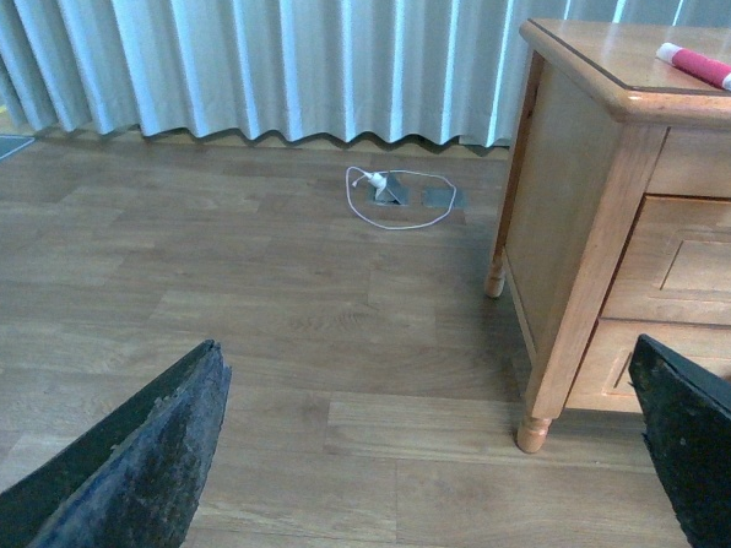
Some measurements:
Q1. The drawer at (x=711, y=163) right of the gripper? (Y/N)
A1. Y

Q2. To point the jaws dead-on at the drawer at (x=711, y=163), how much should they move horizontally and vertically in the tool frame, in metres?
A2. It's 0.289 metres to the right and 0.072 metres down in the gripper's frame.

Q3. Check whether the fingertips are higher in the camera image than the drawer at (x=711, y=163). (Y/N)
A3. N.

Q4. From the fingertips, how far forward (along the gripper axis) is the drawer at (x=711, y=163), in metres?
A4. About 0.336 metres, forward only.

